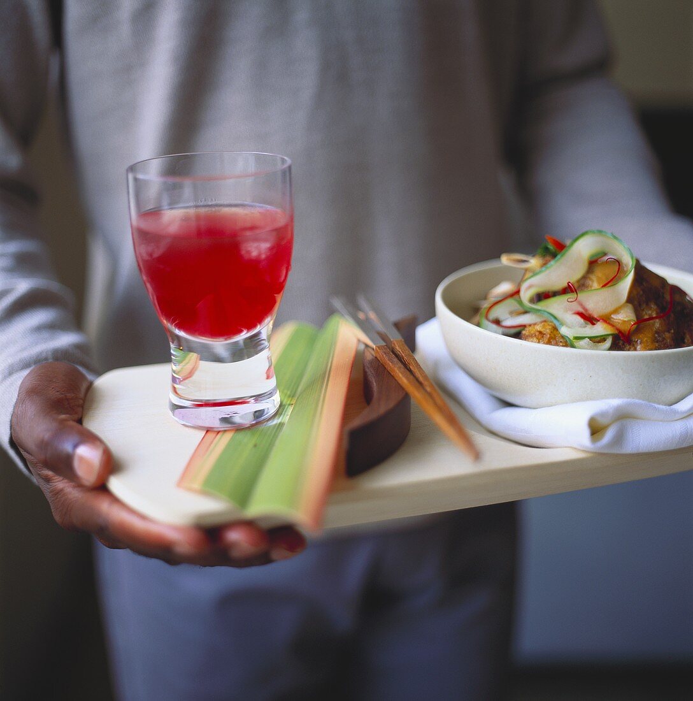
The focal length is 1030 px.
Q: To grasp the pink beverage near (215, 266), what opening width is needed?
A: Close to 76 mm.
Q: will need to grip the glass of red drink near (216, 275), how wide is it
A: Best guess: 74 mm.
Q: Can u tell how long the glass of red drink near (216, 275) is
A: I'd guess 140 mm.
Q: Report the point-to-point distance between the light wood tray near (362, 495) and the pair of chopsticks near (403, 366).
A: About 87 mm apart.
